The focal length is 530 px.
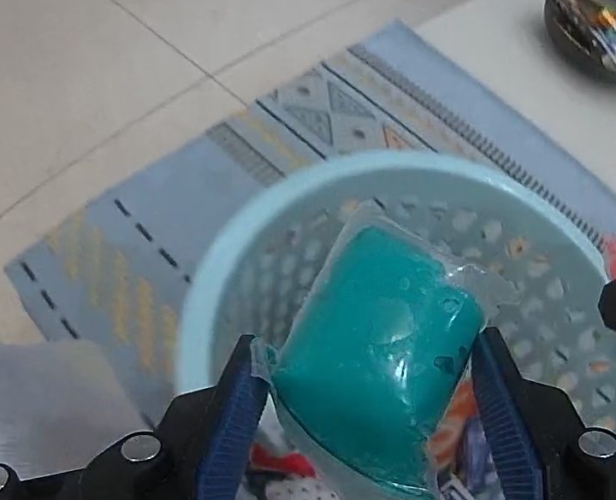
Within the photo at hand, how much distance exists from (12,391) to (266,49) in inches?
50.76

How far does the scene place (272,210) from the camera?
0.27m

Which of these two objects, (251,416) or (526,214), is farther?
(526,214)

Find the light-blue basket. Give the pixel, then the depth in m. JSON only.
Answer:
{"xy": [236, 266], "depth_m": 0.252}

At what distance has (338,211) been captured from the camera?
12.34 inches

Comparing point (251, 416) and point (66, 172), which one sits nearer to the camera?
point (251, 416)

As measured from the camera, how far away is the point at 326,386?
4.24 inches

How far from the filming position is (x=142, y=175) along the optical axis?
1.867 feet

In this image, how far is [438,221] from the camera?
341mm

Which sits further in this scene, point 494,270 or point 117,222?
point 117,222

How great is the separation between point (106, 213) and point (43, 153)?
2.006 ft

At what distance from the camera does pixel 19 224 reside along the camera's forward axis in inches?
36.39

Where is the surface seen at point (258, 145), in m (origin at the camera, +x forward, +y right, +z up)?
(0.621, -0.060, 0.123)

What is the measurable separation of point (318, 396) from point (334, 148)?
0.56 meters

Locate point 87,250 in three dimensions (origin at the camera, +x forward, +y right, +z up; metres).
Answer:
(0.511, -0.227, -0.003)

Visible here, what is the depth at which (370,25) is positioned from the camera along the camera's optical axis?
1446mm

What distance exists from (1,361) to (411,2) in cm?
170.4

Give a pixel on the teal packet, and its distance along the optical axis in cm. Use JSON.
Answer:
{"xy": [377, 364], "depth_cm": 10.7}

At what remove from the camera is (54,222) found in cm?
94.3
